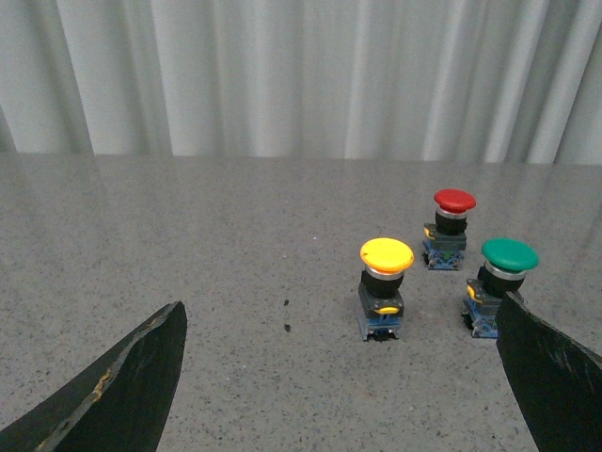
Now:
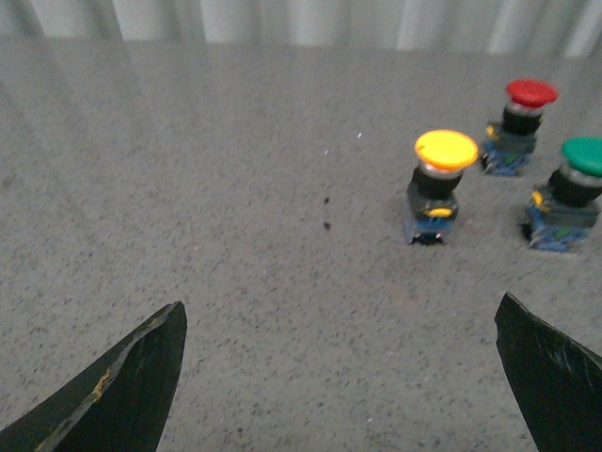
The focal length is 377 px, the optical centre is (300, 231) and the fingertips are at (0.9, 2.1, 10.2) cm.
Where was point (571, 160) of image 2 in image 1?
[490, 259]
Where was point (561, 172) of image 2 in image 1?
[486, 268]
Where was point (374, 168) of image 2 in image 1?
[329, 268]
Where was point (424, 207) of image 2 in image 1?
[374, 306]
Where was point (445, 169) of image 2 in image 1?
[387, 272]
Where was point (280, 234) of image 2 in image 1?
[243, 338]
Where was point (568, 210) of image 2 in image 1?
[497, 301]
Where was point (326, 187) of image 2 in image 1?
[286, 290]
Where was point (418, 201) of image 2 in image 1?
[367, 300]
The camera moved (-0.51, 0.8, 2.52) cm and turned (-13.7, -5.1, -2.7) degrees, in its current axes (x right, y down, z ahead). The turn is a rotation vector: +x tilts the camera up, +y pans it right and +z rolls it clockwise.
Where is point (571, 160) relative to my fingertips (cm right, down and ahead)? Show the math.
Match in image 1: (490, 259)
Lens distortion: small
With the camera's turn undone = (490, 259) rotated by (13.7, 5.1, 2.7) degrees = (537, 178)
Shift in x = 537 - 571 = -34 px
Pixels from centre = 537 - 300 = 237 px
Depth = (focal length · move right - pixels from centre · move ahead) / shift = (377 · (-0.51) - 237 · 2.52) / (-34) = (-192.27 - 597.24) / (-34) = -789.51 / (-34) = 23.2 cm
Right of the camera ≈ 16.9 cm
Down from the camera ≈ -4.4 cm
Offset = (right, down, depth) - fingertips = (16.9, -4.4, 23.2) - (0.9, 2.1, 10.2) = (16.0, -6.5, 13.0) cm
Would the fingertips close on that exact spot? no
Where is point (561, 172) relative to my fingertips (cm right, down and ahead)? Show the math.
Match in image 1: (486, 268)
Lens distortion: small
With the camera's turn undone = (486, 268) rotated by (13.7, 5.1, 2.7) degrees = (530, 187)
Shift in x = 530 - 561 = -31 px
Pixels from centre = 530 - 300 = 230 px
Depth = (focal length · move right - pixels from centre · move ahead) / shift = (377 · (-0.51) - 230 · 2.52) / (-31) = (-192.27 - 579.6) / (-31) = -771.87 / (-31) = 24.9 cm
Right of the camera ≈ 17.4 cm
Down from the camera ≈ -3.9 cm
Offset = (right, down, depth) - fingertips = (17.4, -3.9, 24.9) - (0.9, 2.1, 10.2) = (16.5, -6.0, 14.7) cm
Would the fingertips close on that exact spot? no
